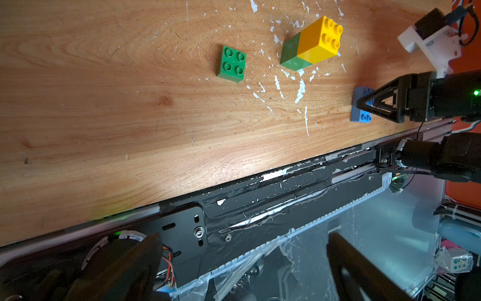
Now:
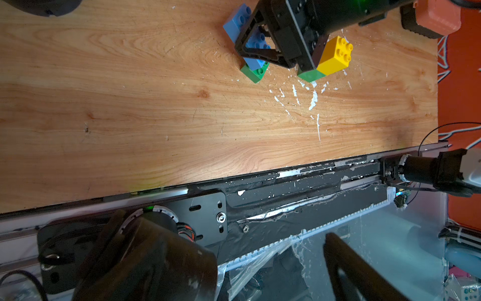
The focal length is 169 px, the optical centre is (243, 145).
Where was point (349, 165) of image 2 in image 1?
[342, 156]
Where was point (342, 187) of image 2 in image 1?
[333, 181]
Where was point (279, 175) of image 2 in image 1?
[263, 178]
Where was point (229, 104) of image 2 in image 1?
[198, 109]
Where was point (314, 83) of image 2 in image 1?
[301, 70]
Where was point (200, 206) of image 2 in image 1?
[174, 224]
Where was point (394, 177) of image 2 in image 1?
[391, 163]
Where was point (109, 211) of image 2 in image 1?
[72, 242]
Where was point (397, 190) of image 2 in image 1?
[394, 175]
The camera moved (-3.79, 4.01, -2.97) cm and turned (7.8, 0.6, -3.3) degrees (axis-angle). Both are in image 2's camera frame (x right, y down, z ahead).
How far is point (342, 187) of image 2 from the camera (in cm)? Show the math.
In image 1: (333, 181)
Lens distortion: small
Corrected for the turn = (333, 181) rotated by (-7.8, -0.6, 3.3) degrees = (331, 211)
Shift in y = 211 - 187 = 24 px
Pixels from centre = 211 - 145 = 66 px
Depth = (focal length * move down - pixels from centre * move ahead) / shift = (169 * 4.01 - 66 * (-2.97)) / 24 = (677.69 - (-196.02)) / 24 = 873.71 / 24 = 36.4 cm
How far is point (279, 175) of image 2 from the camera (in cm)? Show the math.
In image 1: (263, 178)
Lens distortion: small
Corrected for the turn = (263, 178) rotated by (-7.8, -0.6, 3.3) degrees = (259, 204)
Shift in y = 204 - 175 = 29 px
Pixels from centre = 204 - 145 = 59 px
Depth = (focal length * move down - pixels from centre * move ahead) / shift = (169 * 4.01 - 59 * (-2.97)) / 29 = (677.69 - (-175.23)) / 29 = 852.92 / 29 = 29.4 cm
